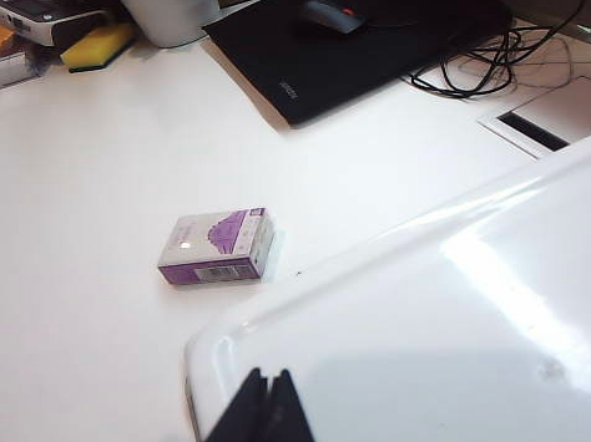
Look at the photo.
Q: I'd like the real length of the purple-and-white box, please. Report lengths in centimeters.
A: 8.0 centimeters
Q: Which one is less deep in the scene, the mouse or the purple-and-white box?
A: the purple-and-white box
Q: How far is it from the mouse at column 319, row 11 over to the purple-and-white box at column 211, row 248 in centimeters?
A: 39.3 centimeters
